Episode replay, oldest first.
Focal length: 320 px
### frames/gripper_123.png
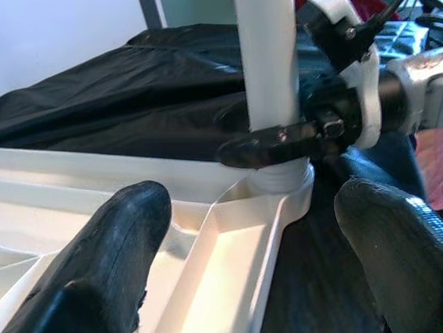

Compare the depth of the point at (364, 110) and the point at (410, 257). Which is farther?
The point at (364, 110).
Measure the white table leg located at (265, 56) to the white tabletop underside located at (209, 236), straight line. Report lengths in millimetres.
About 127 millimetres.
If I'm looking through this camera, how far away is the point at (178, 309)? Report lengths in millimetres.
About 186 millimetres.
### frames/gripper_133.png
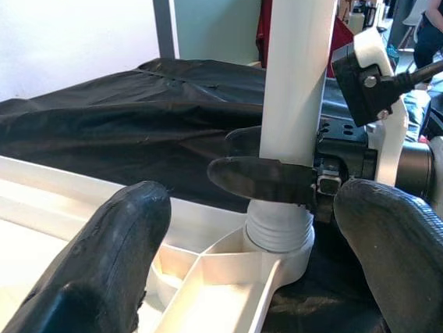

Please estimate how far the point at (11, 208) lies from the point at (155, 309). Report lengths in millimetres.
About 163 millimetres.
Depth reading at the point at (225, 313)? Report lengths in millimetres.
About 197 millimetres.
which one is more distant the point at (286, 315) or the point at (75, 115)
The point at (75, 115).
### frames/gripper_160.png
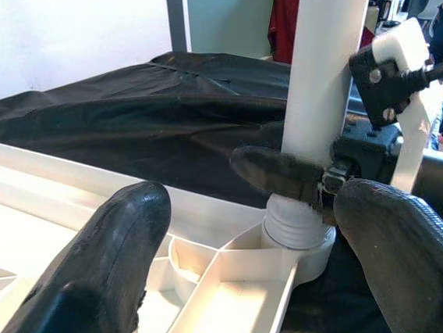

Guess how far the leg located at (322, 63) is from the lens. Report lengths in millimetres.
About 168 millimetres.
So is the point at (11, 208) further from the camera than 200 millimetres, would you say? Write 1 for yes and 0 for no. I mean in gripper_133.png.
1
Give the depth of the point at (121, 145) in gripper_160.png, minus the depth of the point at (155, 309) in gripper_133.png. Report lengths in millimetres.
179 millimetres.
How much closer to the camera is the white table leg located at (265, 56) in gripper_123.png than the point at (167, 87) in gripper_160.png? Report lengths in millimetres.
381 millimetres.
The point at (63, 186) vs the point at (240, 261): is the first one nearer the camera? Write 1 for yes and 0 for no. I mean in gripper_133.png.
0
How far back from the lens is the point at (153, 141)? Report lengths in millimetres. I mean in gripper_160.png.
About 390 millimetres.
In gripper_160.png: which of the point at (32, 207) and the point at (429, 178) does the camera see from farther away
The point at (32, 207).
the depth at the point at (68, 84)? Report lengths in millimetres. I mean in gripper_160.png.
About 594 millimetres.
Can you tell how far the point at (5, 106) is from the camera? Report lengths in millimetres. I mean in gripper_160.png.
About 432 millimetres.
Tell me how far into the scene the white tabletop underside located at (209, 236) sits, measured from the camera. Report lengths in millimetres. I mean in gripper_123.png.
About 227 millimetres.
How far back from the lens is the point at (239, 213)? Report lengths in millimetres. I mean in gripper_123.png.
About 236 millimetres.
